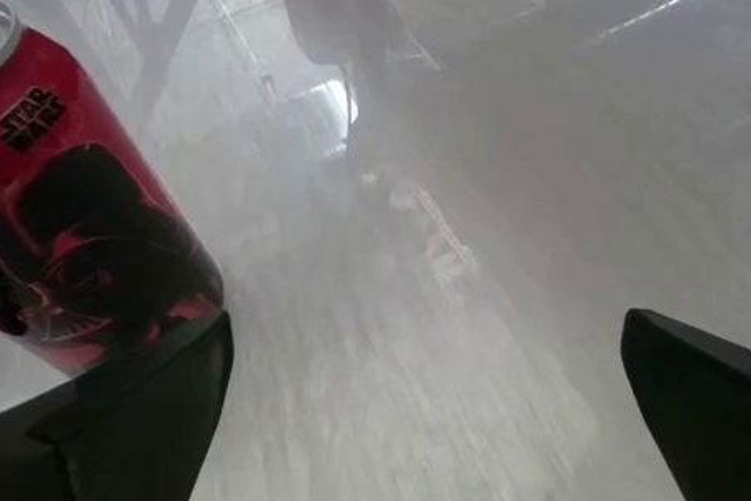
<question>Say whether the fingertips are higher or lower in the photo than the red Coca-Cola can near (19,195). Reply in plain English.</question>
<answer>In the photo, the fingertips appear lower than the red Coca-Cola can near (19,195).</answer>
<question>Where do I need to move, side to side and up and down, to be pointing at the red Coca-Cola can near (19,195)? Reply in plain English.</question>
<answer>9.3 centimetres left and 2.4 centimetres up, then it's aligned.</answer>
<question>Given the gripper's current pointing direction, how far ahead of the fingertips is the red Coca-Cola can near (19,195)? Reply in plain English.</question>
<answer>2.1 centimetres.</answer>
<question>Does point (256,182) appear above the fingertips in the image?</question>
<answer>Yes.</answer>
